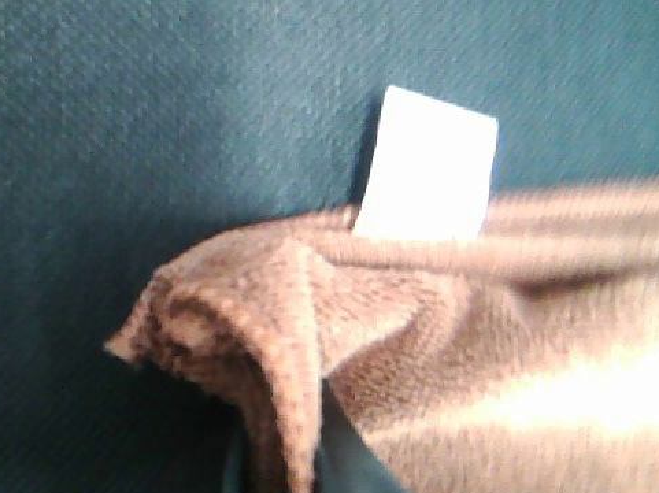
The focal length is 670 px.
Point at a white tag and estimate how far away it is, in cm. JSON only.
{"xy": [425, 165], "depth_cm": 12.7}
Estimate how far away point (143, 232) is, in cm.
11.1
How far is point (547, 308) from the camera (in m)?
0.13
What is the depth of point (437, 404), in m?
0.12
